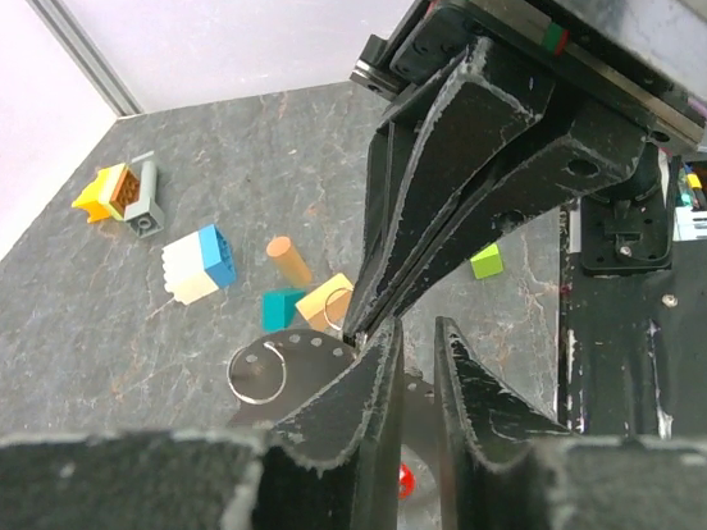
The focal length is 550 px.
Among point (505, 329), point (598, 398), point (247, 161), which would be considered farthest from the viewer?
point (247, 161)

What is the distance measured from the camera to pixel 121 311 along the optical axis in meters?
0.616

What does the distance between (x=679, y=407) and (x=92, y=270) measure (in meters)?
0.625

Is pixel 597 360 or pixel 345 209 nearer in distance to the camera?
pixel 597 360

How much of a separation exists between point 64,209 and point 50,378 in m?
0.301

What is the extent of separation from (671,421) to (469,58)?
322 millimetres

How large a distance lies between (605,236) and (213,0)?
0.630 m

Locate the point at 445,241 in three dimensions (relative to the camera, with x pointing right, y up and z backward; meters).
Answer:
(0.028, 0.007, -0.168)

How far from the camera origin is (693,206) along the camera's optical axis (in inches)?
17.41

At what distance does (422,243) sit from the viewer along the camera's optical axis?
0.172m

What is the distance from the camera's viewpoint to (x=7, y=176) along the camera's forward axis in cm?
81.1

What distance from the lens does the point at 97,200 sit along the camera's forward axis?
725 millimetres

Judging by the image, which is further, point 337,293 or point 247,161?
point 247,161

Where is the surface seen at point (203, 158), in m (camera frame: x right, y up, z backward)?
(-0.198, 0.144, -0.772)

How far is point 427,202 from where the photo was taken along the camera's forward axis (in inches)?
6.35

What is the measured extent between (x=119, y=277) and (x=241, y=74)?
1.254ft

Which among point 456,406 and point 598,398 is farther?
point 598,398

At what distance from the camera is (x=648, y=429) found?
0.344 metres

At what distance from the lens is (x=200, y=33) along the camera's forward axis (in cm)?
83.5

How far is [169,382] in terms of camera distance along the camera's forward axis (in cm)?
52.7

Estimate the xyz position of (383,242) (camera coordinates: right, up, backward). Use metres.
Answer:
(0.011, 0.008, -0.191)

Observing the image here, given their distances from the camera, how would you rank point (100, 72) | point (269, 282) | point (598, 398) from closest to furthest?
point (598, 398) < point (269, 282) < point (100, 72)

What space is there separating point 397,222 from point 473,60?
6.0 cm
